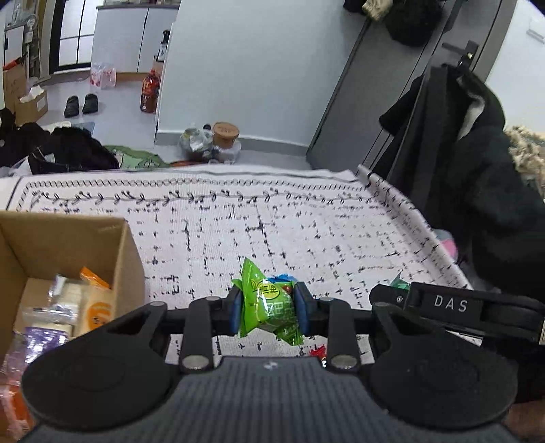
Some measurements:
At what distance from the camera does the open cardboard box at x=71, y=238 appear?

169 mm

How far into the scene is the light green snack packet at x=267, y=306, counting from the camera?

123 mm

For the log: distance between the light green snack packet at x=267, y=306 and the white black-patterned cloth at x=272, y=218?

241 mm

From the camera's point of view, is pixel x=406, y=171 or pixel x=218, y=208 farther away?

pixel x=406, y=171

Find the real distance, not the image one, between the open cardboard box at x=71, y=238 and pixel x=205, y=216.

184 mm

how far away is the white black-patterned cloth at x=272, y=218 from the camera in this shot

359 mm

